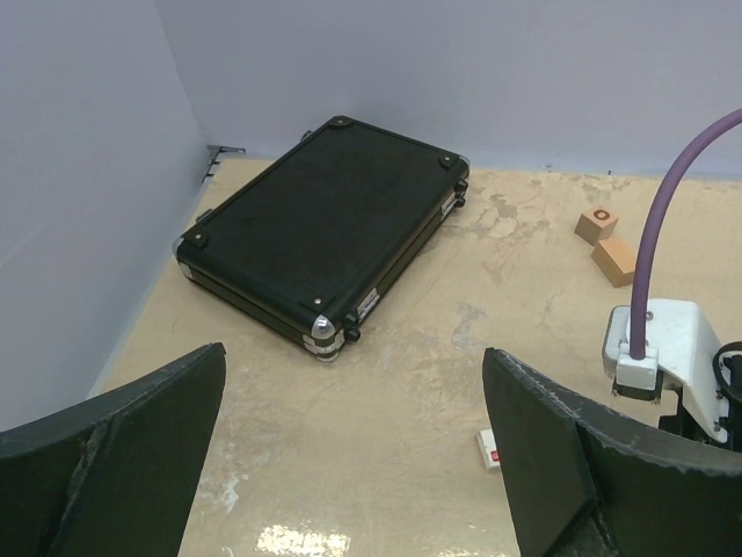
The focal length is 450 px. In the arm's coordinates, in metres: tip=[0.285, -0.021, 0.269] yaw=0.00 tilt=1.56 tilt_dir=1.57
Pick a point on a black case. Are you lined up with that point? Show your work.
Black case: pixel (305, 248)
Spot straight below the gripper: (379, 534)
Error right in the image: about -0.070 m
Error up in the image: about 0.242 m
Image right, in the arm's axes = (cos(yaw), sin(yaw)) = (cos(0.00), sin(0.00)) = (1.000, 0.000)
Image up, in the arm's axes = (-sin(yaw), cos(yaw)) = (0.000, 1.000)
Move = error right * image right + error up * image up = -0.070 * (1.000, 0.000) + 0.242 * (0.000, 1.000) = (-0.070, 0.242) m
Target = tip + move = (0.285, -0.021) + (-0.070, 0.242) = (0.215, 0.221) m
Length of the move = sqrt((-0.070)^2 + 0.242^2) = 0.252 m
Lined up (within 0.02 m)? 0.252 >= 0.02, so no
